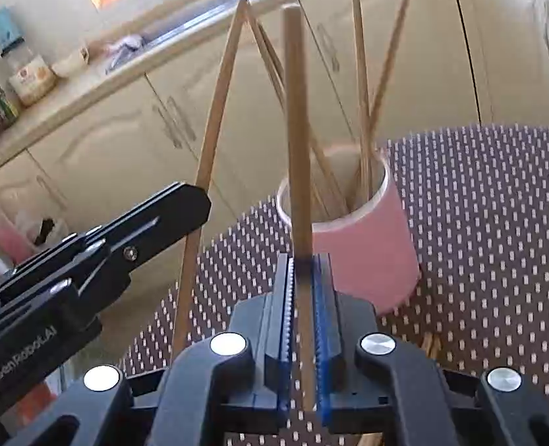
Q1. How far back from the lens is the surface at (x=330, y=154)? Answer in millimetres. Answer in a sentence.
A1. I'd say 303 millimeters.

Q2. Let me know the depth of the surface at (x=232, y=171). Answer in millimetres. Tell me briefly.
A2. Roughly 1160 millimeters from the viewpoint.

Q3. So how far away from us is the surface at (x=46, y=161) in this picture? Answer in millimetres. Answer in a sentence.
A3. The depth is 1036 millimeters.

Q4. Determine whether the surface at (x=331, y=132) or the surface at (x=166, y=38) is closer to the camera. Answer in a sentence.
A4. The nearer one is the surface at (x=166, y=38).

Q5. What's the depth of the surface at (x=269, y=145) in this frame? Answer in millimetres. Answer in a sentence.
A5. Its depth is about 1125 millimeters.

Q6. depth of the surface at (x=55, y=4)
Answer in millimetres. Tell me briefly.
A6. Roughly 1207 millimeters.

